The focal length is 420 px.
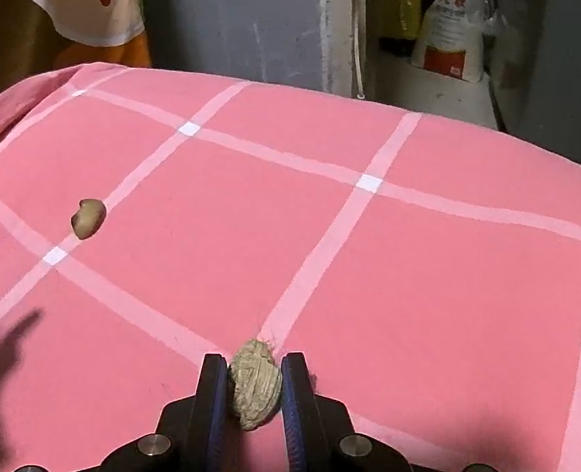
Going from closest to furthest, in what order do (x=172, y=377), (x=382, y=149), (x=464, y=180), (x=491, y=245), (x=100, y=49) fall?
(x=172, y=377) < (x=491, y=245) < (x=464, y=180) < (x=382, y=149) < (x=100, y=49)

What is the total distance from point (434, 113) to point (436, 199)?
110.3 centimetres

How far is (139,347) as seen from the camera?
131 mm

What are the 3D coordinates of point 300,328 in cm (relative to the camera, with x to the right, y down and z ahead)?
(0.3, 3.0, 13.4)

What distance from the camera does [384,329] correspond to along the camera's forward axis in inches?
5.09

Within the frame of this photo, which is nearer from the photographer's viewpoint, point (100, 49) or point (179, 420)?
point (179, 420)

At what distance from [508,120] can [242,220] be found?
1.021 metres

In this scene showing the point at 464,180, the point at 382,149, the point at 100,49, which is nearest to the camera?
the point at 464,180

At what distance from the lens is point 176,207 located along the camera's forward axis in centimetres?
17.9

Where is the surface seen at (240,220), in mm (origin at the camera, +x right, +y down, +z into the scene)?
(-21, -7, 172)

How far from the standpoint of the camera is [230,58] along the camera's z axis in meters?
0.613

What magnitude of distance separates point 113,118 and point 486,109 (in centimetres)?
121.8

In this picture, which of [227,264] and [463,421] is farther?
[227,264]

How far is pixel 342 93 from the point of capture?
606mm

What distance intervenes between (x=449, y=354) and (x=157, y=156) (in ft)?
0.547

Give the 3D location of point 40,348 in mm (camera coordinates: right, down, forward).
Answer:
(-92, 41, 129)

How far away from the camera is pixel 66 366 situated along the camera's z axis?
125mm

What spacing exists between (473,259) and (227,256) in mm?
94

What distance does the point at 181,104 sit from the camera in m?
0.233

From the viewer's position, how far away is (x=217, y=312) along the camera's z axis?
0.461 feet

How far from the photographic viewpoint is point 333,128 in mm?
213

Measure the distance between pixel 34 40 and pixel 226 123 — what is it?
0.923 ft

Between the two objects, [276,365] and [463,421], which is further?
[276,365]
